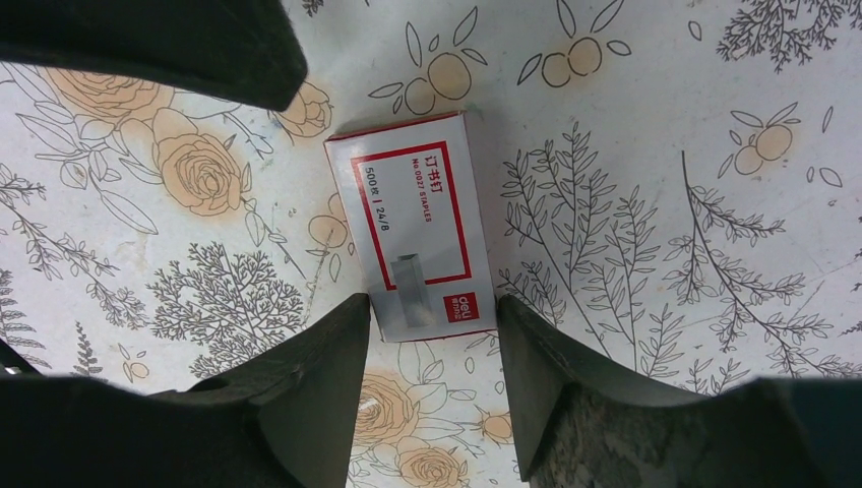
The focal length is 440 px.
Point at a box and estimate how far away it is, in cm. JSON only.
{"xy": [403, 168], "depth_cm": 12.0}
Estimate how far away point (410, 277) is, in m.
0.135
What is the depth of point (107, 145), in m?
0.134
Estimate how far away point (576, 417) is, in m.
0.066
